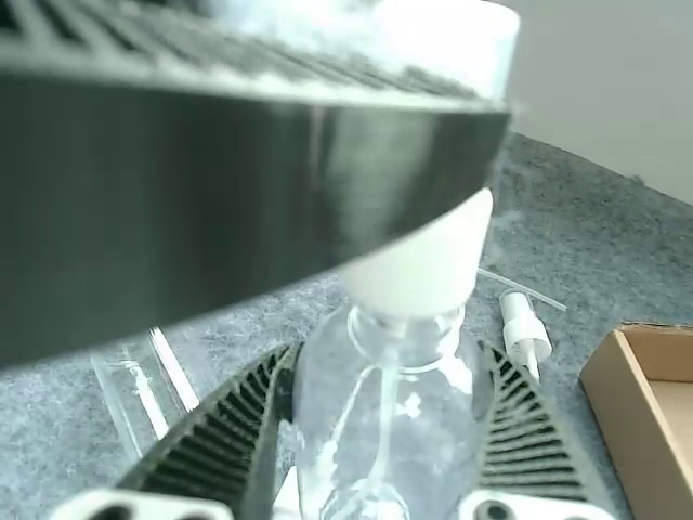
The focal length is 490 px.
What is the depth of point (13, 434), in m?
0.206
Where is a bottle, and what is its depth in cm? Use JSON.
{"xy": [393, 390], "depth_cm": 9.1}
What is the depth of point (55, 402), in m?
0.220
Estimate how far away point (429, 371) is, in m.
0.091
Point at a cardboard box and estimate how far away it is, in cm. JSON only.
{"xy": [636, 378], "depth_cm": 22.1}
